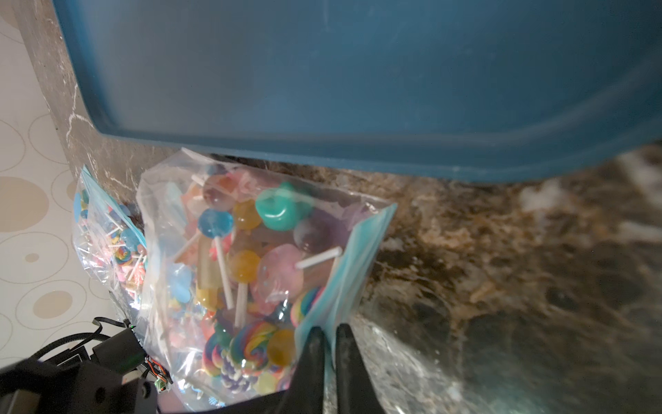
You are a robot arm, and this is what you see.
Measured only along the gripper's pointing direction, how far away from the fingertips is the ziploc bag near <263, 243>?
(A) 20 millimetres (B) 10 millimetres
(A) 20 millimetres
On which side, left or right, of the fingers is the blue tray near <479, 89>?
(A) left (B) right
(B) right
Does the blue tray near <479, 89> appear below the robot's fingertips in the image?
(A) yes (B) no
(B) no
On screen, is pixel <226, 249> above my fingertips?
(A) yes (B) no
(A) yes
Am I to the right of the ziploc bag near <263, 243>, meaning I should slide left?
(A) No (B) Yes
(B) Yes
